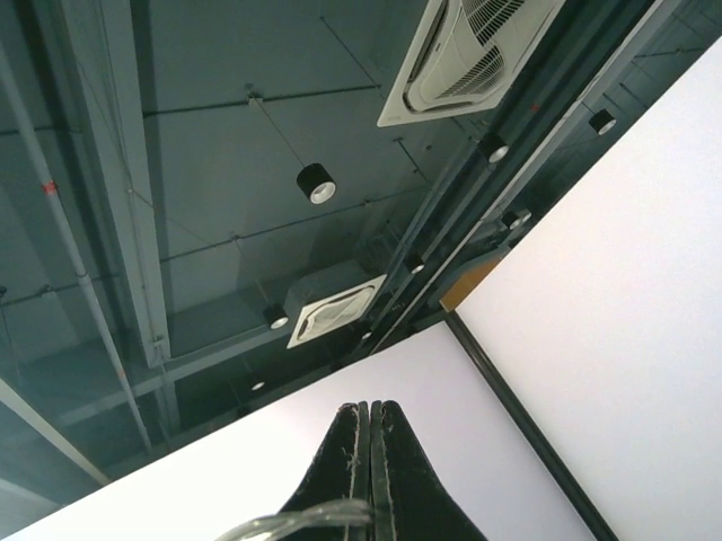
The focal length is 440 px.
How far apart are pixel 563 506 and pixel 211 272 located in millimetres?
3138

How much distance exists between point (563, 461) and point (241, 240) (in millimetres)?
2911

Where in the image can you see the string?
(296, 523)

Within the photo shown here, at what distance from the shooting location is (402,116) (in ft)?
7.987

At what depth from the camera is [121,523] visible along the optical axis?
75.3 cm

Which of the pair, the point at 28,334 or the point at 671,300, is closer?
the point at 671,300

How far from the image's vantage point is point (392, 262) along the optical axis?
4.382 m

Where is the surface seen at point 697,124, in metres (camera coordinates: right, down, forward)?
(0.473, -0.205, 0.605)

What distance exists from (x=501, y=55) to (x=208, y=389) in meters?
4.336

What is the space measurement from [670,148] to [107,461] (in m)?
5.697

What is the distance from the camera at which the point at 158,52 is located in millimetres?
2043

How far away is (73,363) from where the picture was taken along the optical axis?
3.518 m

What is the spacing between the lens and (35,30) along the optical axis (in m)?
1.780

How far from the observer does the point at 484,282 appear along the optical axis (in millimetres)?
1033

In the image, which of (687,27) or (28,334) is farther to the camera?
(687,27)

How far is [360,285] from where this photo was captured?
404.7 centimetres

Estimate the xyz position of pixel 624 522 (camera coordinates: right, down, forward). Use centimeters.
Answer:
(57.2, 53.5, 93.1)
